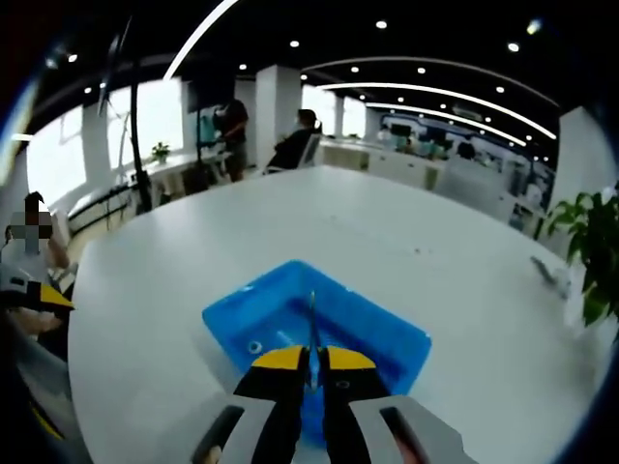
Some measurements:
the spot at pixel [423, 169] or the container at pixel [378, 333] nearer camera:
The container at pixel [378, 333]
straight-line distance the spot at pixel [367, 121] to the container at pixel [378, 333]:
6.468 meters
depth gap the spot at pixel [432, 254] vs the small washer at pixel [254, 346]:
0.165 meters
